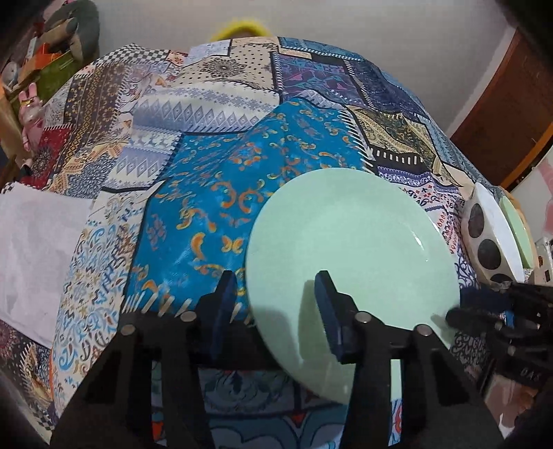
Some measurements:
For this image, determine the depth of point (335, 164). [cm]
Approximately 18.6 cm.
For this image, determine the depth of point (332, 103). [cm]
Approximately 26.4 cm.
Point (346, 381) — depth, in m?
Approximately 0.088 m.
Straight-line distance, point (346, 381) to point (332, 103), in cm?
Approximately 31.6 cm.
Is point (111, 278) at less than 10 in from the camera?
Yep.
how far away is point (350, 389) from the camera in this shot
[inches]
Approximately 3.3 in.
